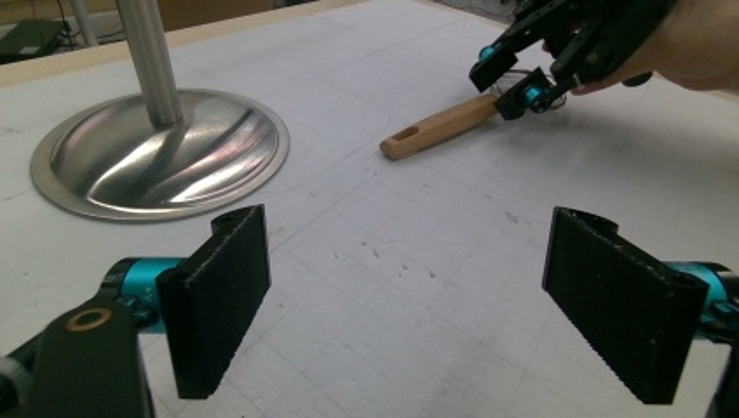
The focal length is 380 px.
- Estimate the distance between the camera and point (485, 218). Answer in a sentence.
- In this image, the depth of point (485, 218) is roughly 23.7 cm.
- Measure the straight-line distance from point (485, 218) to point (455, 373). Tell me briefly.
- Straight-line distance, point (485, 218) to point (455, 373): 10.9 cm.
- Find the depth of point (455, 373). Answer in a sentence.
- The camera is separated from point (455, 373) by 15.6 cm.
